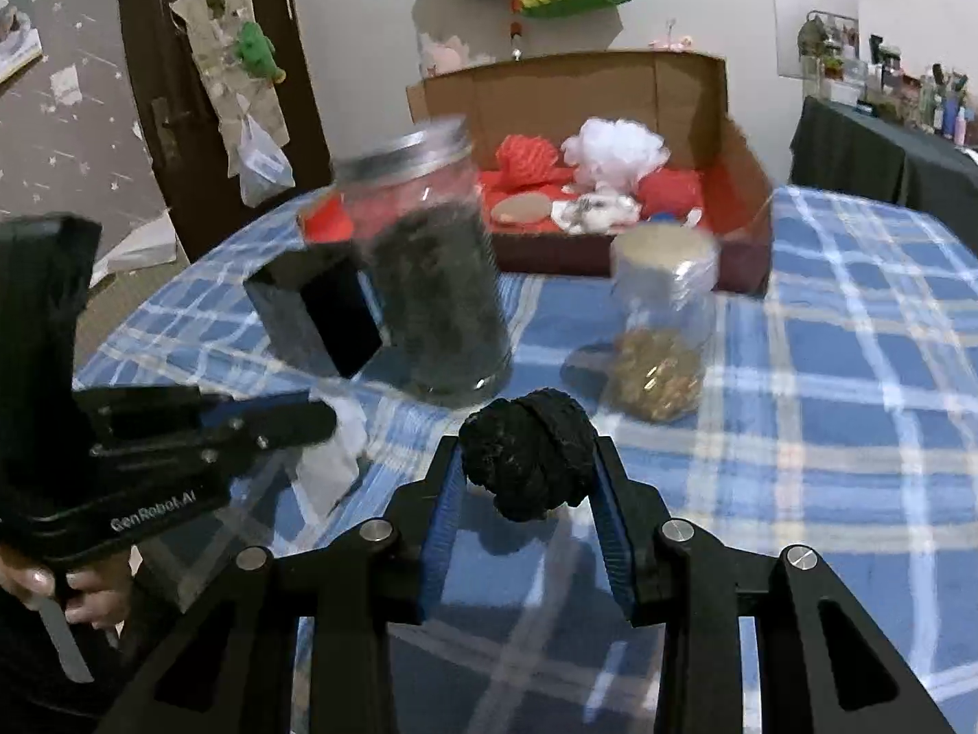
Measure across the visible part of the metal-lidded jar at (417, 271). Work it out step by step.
True size ≈ 5.2 cm
Endpoints: (371, 285), (491, 250)
Size in the image = √((491 − 371)² + (285 − 250)²) = 125 px
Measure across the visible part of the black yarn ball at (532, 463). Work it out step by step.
True size ≈ 3.4 cm
Endpoints: (518, 398), (544, 516)
Size in the image = √((544 − 518)² + (516 − 398)²) = 121 px
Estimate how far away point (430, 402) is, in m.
0.207
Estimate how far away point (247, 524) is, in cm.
15.8
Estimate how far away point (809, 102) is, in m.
0.887
